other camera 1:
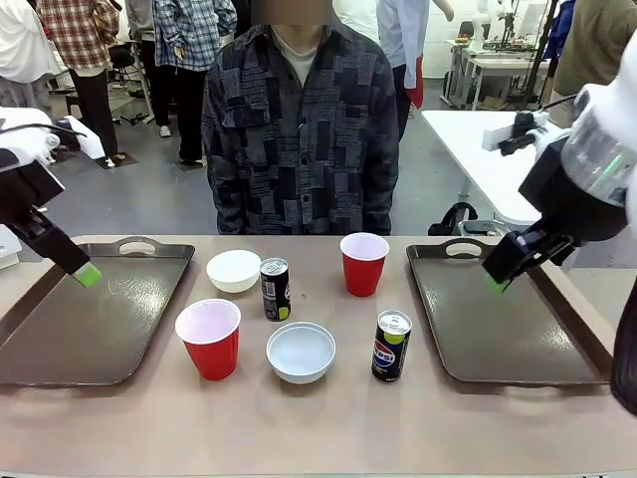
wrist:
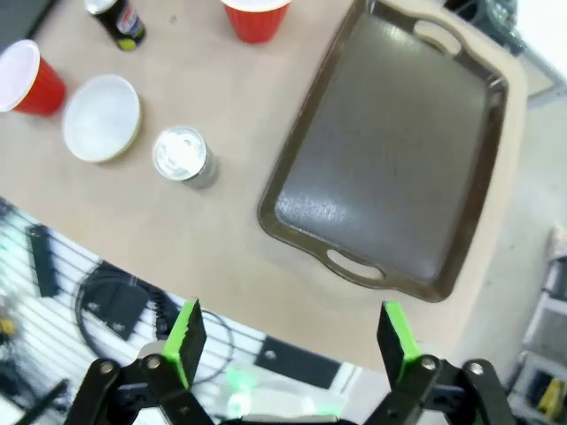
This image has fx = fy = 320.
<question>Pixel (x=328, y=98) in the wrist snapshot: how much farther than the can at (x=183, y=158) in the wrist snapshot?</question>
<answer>~12.0 cm.</answer>
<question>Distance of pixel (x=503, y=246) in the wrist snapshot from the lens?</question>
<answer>~139.4 cm.</answer>
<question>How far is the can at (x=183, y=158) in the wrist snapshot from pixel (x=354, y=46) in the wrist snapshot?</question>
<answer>~29.9 cm.</answer>
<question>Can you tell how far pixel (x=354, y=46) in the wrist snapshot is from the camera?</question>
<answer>~41.2 cm.</answer>
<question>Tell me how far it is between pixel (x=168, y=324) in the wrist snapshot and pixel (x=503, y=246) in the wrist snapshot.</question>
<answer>~158.3 cm.</answer>
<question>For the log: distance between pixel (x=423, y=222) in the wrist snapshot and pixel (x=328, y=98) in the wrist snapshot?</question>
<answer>~21.4 cm.</answer>
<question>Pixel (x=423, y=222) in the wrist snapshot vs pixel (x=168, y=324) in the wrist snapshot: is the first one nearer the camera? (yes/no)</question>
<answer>Yes.</answer>
